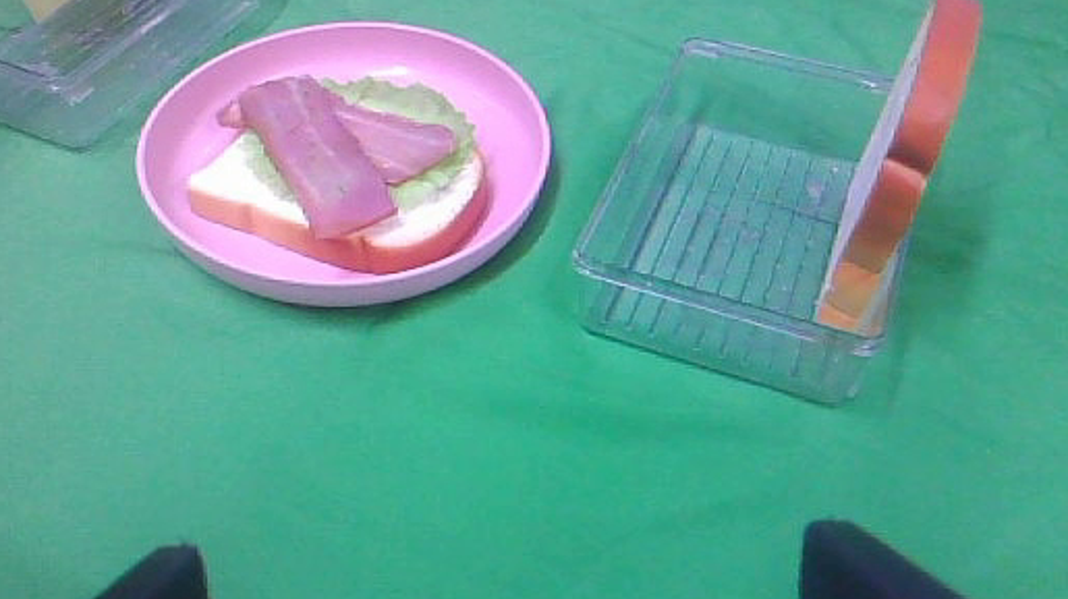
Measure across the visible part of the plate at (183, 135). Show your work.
Physical span ≈ 20.2 cm
Opposite edges: (137, 164), (548, 164)
Span in pixels = 548 - 137 = 411 px
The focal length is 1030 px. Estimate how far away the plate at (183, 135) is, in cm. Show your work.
Depth = focal length × physical span / span in pixels = 1030 × 20.2 / 411 = 50.6 cm
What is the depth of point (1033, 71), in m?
0.613
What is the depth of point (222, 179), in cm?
50.9
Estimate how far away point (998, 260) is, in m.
0.509
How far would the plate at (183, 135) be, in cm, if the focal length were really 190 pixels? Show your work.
Depth = focal length × physical span / span in pixels = 190 × 20.2 / 411 = 9.3 cm
